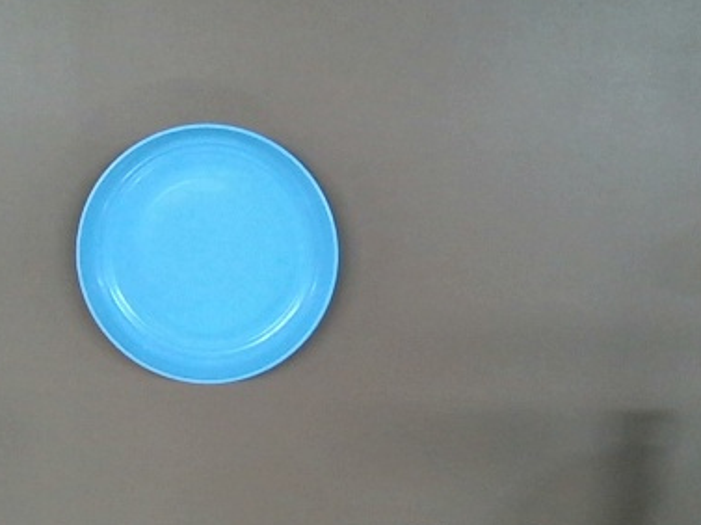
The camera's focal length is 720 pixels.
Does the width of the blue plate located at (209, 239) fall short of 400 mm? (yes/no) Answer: Yes.
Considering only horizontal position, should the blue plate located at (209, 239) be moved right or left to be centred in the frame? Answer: Right.
